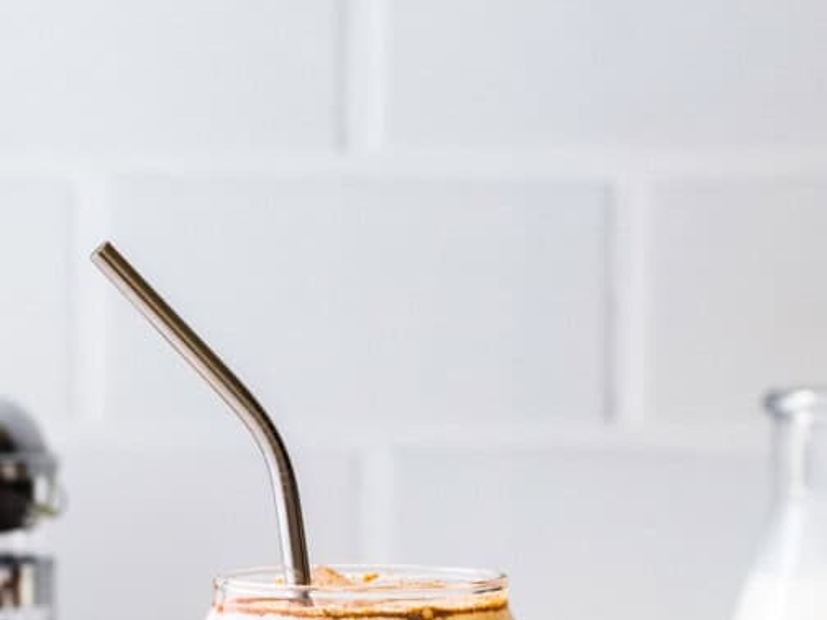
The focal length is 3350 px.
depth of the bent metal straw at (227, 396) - 75.3 centimeters
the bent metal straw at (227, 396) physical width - 0.5 centimeters
